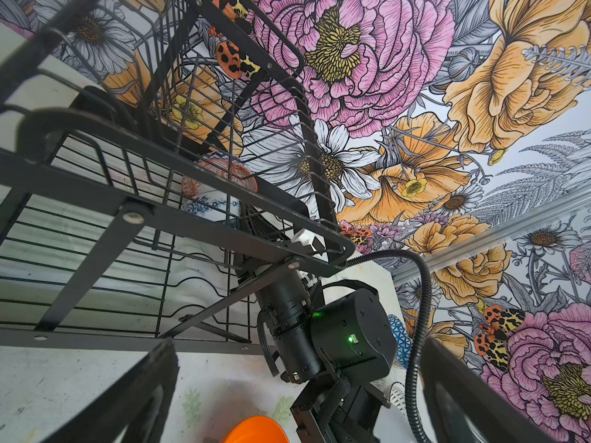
Operator: Depth reading at the spot at pixel (493, 265)?
Robot: 74.6 cm
Operator: In terms of distance to the camera, which is greater: the spot at pixel (402, 206) or the spot at pixel (111, 424)?
Robot: The spot at pixel (402, 206)
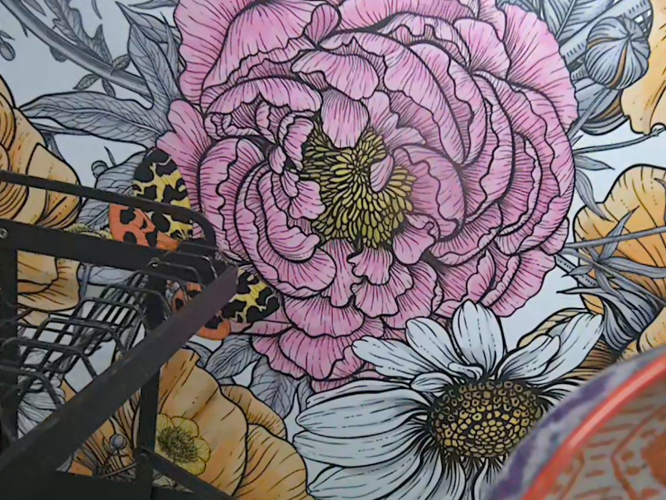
Operator: Depth reading at the spot at pixel (117, 21)?
Robot: 48.4 cm
Operator: In terms of distance to the camera, which is greater: the spot at pixel (65, 141) or the spot at pixel (634, 87)?
Robot: The spot at pixel (65, 141)
